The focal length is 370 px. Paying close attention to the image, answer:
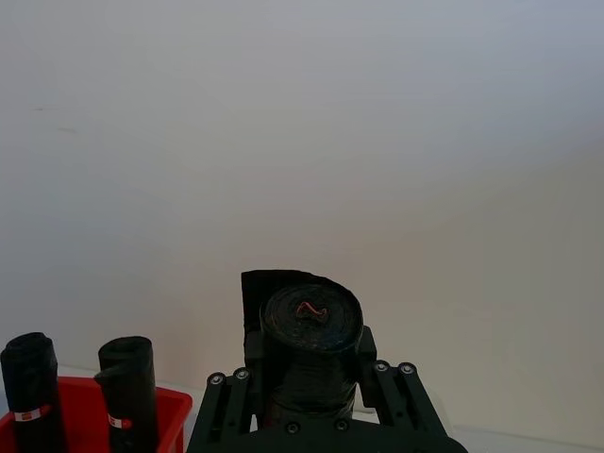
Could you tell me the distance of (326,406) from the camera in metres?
0.145

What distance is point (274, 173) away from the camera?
0.440 meters

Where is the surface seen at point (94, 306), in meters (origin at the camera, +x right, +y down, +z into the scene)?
(-0.291, 0.112, 0.521)

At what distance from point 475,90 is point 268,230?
0.277 meters

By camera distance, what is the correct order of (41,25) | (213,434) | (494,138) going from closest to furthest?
(213,434), (494,138), (41,25)

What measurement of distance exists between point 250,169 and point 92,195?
0.699ft

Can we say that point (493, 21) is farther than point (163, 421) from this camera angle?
No

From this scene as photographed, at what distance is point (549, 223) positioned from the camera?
16.28 inches

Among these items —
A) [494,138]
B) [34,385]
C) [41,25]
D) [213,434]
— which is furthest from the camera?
[41,25]

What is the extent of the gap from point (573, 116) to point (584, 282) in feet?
0.625

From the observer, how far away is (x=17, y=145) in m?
0.470

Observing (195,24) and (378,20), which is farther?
(195,24)

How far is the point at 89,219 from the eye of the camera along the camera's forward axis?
0.486m

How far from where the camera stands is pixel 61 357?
0.555 m

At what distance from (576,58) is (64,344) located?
73.5 cm

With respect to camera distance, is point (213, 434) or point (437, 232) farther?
point (437, 232)

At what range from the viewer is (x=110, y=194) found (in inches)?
18.63

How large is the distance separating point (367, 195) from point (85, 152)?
354 mm

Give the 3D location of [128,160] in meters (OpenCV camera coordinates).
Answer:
(-0.213, -0.082, 0.459)

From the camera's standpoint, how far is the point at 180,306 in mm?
505

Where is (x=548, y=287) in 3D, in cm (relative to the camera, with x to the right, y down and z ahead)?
(29.2, 7.1, 43.3)

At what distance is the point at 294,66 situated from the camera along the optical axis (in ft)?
1.329

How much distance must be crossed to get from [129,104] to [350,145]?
26.7 cm
